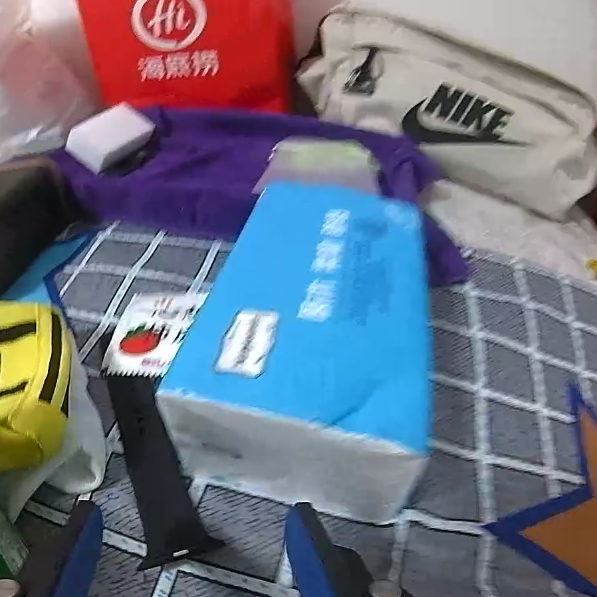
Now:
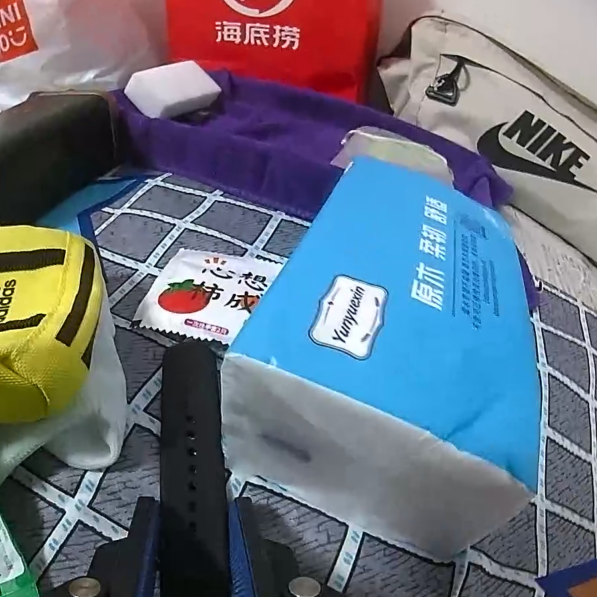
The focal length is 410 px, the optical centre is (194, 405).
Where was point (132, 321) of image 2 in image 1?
[101, 369]
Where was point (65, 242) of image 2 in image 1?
[35, 314]
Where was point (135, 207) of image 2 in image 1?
[91, 263]
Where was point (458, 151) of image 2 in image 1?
[381, 140]
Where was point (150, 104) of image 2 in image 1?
[92, 156]
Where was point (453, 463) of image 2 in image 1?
[347, 442]
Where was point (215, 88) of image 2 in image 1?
[149, 127]
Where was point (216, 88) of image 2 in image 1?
[150, 127]
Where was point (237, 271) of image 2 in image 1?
[181, 309]
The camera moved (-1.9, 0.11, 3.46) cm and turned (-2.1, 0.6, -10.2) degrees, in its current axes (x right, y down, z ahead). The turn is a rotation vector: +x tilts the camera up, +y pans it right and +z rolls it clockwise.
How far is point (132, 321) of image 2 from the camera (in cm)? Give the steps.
In image 1: (101, 369)
Lens distortion: small
With the camera's turn undone = (101, 369) rotated by (2.1, -0.6, 10.2) degrees = (105, 337)
Parallax in x = 105 - 132 = -27 px
Pixels from centre = 105 - 194 = -89 px
Depth = (focal length * move right - pixels from centre * move ahead) / parallax = (410 * (-1.9) - (-89) * 3.46) / (-27) = (-779 - (-307.94)) / (-27) = -471.06 / (-27) = 17.4 cm
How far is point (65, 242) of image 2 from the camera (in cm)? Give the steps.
In image 1: (35, 314)
Lens distortion: too large to triangulate
Depth: about 15.7 cm
